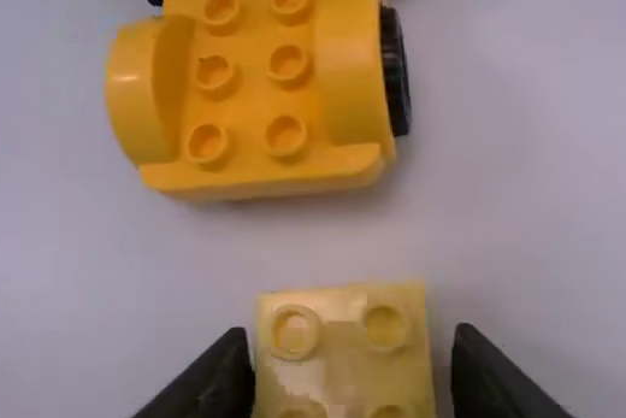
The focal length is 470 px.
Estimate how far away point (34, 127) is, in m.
0.132
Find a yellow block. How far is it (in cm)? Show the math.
Pixel: (247, 94)
Edge pixels: (114, 45), (378, 32)
Size in the image = sqrt((378 - 114)^2 + (45 - 32)^2) = 264 px
Actual size ≈ 5.5 cm
Depth = focal length * actual size / size in the image = 470 * 5.5 / 264 = 9.8 cm
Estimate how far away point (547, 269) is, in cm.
10.5
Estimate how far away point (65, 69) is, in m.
0.137
